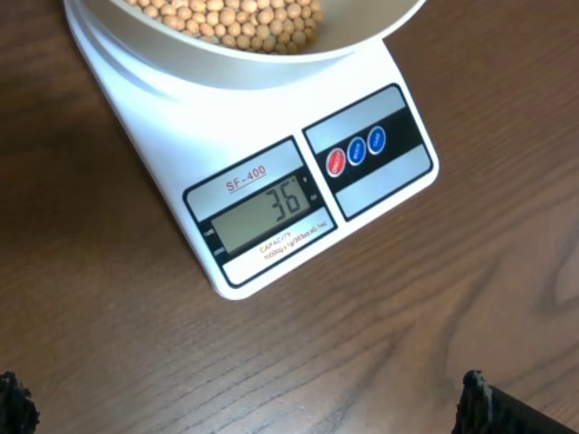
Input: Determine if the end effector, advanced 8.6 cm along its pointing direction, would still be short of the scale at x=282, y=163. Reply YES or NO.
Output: YES
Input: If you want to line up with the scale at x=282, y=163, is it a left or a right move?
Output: I'd say right.
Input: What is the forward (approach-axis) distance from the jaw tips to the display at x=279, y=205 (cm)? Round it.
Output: Roughly 15 cm ahead of the tips.
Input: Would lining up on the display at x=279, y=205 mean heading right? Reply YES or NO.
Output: YES
